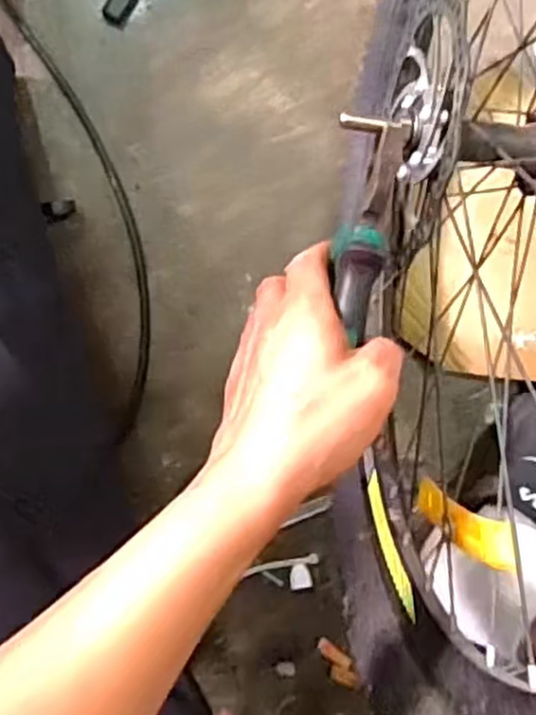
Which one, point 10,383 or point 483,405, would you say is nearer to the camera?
point 10,383

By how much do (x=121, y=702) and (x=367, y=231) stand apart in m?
0.238

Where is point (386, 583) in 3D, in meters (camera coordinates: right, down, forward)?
(0.075, 0.139, 0.496)

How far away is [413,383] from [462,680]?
0.396 meters

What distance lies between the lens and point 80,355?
0.725 m

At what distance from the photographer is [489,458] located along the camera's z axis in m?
0.699

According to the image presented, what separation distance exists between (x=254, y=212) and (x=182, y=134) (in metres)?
0.108

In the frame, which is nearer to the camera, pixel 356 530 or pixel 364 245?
pixel 364 245

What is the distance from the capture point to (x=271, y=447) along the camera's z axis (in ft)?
1.142

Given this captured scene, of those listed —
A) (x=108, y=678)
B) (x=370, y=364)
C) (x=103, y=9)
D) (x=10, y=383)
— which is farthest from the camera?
(x=103, y=9)

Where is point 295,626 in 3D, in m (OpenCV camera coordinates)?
(0.028, 0.253, 0.766)

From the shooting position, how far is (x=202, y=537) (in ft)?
1.100

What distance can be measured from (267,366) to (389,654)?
196 millimetres

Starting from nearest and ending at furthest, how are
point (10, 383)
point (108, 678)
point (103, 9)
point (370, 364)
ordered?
point (108, 678), point (370, 364), point (10, 383), point (103, 9)

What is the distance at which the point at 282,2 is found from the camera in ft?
2.368

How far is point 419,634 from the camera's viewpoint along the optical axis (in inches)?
17.34

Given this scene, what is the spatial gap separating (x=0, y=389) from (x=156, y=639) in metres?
0.249

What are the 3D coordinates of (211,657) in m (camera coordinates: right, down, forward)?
(-0.052, 0.274, 0.750)

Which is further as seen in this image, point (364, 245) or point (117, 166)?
point (117, 166)

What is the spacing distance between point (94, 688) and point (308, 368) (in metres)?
0.155

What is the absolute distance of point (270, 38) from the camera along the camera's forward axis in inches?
28.50

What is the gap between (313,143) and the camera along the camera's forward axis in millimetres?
727

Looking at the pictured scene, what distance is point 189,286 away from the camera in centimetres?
73.2
